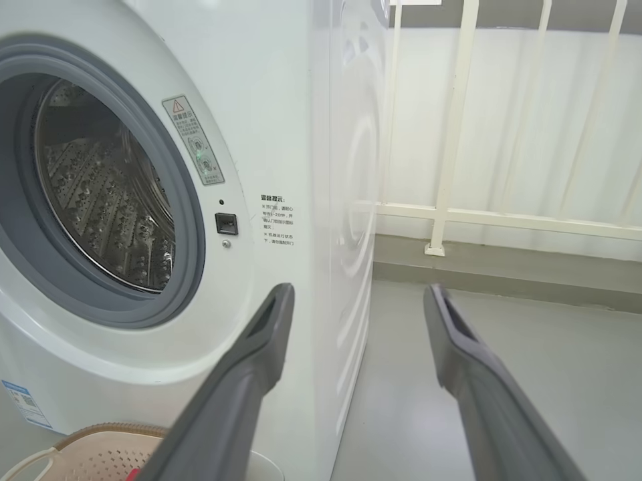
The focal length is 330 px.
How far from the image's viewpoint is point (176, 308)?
40.0 centimetres

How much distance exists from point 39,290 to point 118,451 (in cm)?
25.4

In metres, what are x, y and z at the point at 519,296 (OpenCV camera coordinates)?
(0.621, 0.175, 0.980)

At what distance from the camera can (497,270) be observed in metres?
1.01

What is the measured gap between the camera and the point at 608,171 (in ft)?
3.03

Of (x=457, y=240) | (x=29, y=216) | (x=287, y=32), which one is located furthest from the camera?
(x=457, y=240)

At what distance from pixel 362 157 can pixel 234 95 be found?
0.663ft

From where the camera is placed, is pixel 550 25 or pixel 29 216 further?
pixel 550 25

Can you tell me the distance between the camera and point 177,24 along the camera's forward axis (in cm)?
24.8

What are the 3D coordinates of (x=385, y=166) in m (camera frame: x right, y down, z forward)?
(0.208, -0.241, 1.047)

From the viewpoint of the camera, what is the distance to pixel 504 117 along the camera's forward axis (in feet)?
3.09

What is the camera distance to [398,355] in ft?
2.53

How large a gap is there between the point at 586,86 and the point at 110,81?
1.14 m

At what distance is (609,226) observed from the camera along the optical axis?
944mm

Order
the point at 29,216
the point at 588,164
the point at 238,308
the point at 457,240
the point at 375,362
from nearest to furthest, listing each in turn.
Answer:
the point at 238,308, the point at 29,216, the point at 375,362, the point at 588,164, the point at 457,240

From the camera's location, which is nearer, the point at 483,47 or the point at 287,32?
the point at 287,32

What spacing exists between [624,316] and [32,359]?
4.481 feet

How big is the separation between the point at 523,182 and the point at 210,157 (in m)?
1.03

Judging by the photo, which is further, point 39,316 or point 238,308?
point 39,316

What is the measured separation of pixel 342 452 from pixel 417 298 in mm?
513

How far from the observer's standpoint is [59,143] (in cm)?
50.8

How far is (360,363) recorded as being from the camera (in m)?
0.71

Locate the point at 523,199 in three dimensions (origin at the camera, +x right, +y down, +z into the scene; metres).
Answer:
(0.663, -0.136, 1.023)
